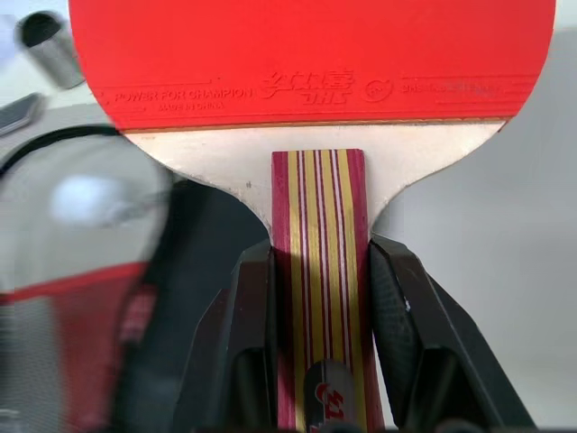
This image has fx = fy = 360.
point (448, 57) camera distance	10 centimeters
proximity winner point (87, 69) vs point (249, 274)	point (249, 274)
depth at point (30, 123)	49 centimeters
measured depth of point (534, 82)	10 centimeters
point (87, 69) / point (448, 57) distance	10 centimeters
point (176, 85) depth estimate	10 centimeters
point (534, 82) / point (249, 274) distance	10 centimeters
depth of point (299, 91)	10 centimeters
